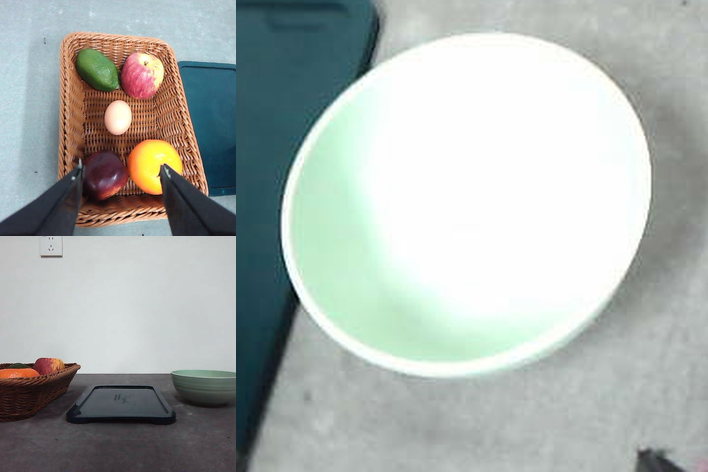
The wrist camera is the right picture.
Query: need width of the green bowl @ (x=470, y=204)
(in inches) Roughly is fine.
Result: 5 in or so.
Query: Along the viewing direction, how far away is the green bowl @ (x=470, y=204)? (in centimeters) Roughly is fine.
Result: Roughly 36 cm.
